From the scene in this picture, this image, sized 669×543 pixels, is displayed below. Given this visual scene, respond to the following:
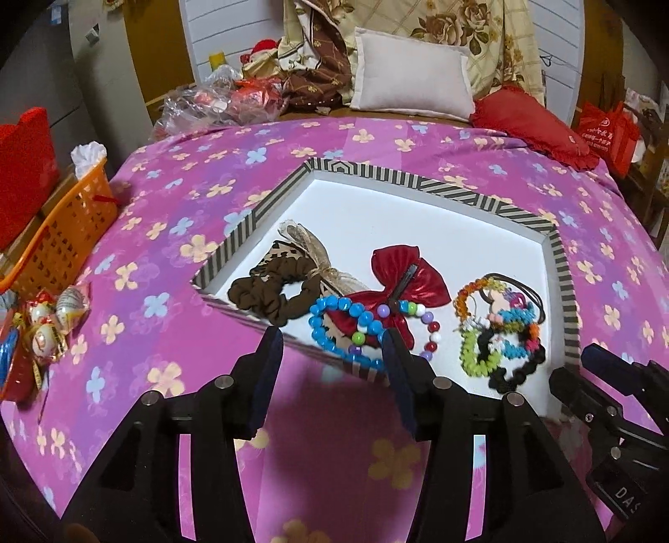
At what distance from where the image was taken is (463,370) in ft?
0.558

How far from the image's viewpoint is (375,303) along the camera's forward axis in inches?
7.31

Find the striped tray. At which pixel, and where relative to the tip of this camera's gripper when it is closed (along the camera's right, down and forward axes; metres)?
(439, 186), offset (0.126, -0.135, 0.137)

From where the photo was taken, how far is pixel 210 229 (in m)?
0.290

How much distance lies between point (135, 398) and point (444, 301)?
0.968 feet

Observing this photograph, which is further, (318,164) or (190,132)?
(190,132)

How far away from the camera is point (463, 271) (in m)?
0.228

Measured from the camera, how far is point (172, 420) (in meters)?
0.063

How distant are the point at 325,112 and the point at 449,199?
1.894ft

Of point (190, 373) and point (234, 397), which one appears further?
point (190, 373)

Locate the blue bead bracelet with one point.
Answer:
[335, 330]

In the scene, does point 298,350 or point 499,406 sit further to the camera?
point 298,350

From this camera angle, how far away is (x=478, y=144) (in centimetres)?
37.9

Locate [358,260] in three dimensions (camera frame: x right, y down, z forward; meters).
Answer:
(0.027, -0.012, 0.245)

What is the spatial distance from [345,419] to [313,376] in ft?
0.136

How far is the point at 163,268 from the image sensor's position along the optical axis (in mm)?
260

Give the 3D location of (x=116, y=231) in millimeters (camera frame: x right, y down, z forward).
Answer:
(-377, -74, 334)

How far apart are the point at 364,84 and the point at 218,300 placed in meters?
0.787

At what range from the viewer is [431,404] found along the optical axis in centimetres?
7.2
